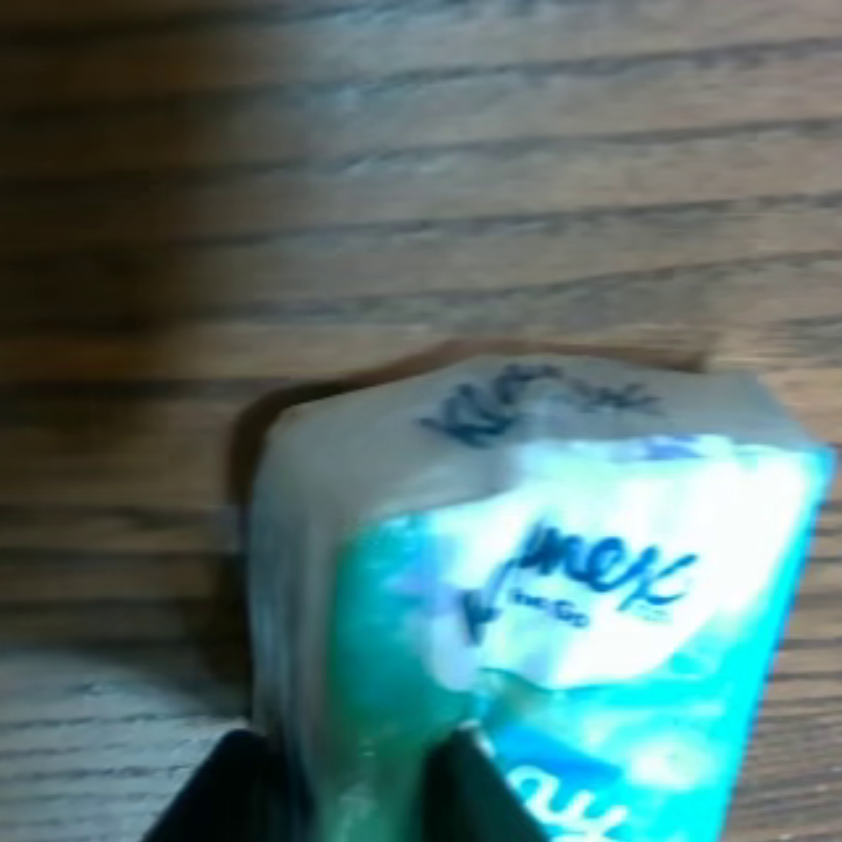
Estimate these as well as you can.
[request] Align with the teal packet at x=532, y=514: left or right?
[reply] Right.
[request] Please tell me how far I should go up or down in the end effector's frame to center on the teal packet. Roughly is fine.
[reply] Up: 37 mm.
